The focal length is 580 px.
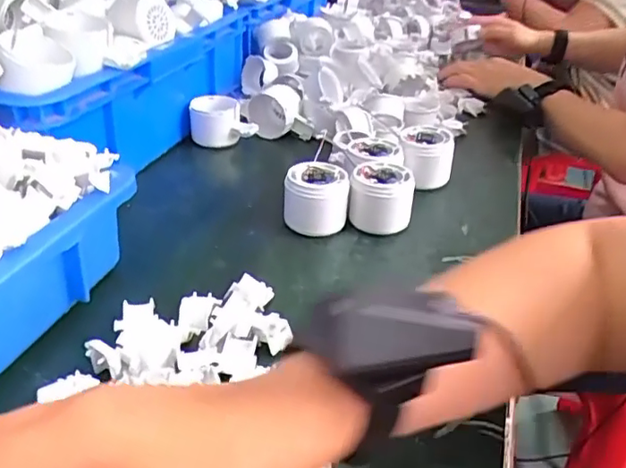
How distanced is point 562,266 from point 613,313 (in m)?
0.034

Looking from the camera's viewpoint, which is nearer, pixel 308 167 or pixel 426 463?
pixel 426 463

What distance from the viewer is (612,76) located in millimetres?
1139

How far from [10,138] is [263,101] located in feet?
1.195

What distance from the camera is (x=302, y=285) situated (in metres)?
0.459

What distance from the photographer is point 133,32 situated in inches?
23.24

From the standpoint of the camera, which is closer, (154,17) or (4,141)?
(4,141)

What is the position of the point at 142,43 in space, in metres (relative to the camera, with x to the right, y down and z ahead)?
(-0.177, -0.198, 0.599)

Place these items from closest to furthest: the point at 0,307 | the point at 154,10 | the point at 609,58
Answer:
1. the point at 0,307
2. the point at 154,10
3. the point at 609,58

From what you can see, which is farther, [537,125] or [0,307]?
[537,125]

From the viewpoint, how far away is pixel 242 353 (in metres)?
0.383

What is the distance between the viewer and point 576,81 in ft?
3.705

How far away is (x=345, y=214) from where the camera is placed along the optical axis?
1.709 ft

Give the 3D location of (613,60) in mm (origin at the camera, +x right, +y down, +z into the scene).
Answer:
(585, -339, 1126)

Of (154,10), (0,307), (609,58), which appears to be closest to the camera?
(0,307)

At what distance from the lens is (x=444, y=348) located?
227 millimetres

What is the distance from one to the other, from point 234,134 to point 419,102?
0.242 meters

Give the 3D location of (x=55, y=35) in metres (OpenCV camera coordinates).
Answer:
(-0.221, -0.171, 0.497)

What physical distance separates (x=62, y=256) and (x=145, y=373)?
0.338ft

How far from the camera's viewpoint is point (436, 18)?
4.254ft

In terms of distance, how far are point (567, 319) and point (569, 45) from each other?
88.3cm

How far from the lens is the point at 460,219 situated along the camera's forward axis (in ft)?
1.877

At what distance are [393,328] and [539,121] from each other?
66.2cm
